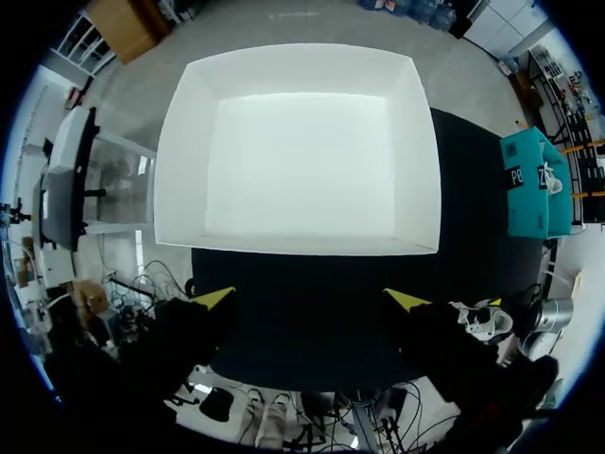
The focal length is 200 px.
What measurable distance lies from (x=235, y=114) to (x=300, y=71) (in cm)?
15.6

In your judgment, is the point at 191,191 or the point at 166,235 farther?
the point at 191,191

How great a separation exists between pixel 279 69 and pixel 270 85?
0.048 m

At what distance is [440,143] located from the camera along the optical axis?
1.136 ft

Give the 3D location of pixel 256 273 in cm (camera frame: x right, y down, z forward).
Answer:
(-9.4, 9.5, 35.8)

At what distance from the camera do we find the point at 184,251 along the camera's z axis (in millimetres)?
1151

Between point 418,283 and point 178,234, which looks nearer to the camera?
point 178,234

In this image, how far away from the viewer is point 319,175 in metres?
0.348

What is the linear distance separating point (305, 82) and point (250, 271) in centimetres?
38.1

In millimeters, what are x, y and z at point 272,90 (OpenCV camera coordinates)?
(-69, -270, 337)

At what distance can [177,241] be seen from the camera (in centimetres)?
25.4

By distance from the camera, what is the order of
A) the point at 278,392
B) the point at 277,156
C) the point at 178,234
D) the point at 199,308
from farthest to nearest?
the point at 278,392
the point at 277,156
the point at 178,234
the point at 199,308

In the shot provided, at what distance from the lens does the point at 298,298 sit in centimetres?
35.8

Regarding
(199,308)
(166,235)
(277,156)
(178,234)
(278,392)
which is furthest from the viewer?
(278,392)

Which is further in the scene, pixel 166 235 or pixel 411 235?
pixel 411 235

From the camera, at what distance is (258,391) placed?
1.136 metres

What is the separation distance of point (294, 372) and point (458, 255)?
0.460 metres

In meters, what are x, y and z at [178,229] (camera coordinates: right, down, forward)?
(-0.202, 0.010, 0.267)

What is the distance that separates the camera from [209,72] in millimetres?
262

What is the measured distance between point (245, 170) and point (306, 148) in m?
0.121

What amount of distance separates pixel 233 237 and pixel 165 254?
4.020 ft

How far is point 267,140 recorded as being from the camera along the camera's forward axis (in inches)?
13.70

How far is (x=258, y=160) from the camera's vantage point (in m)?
0.349
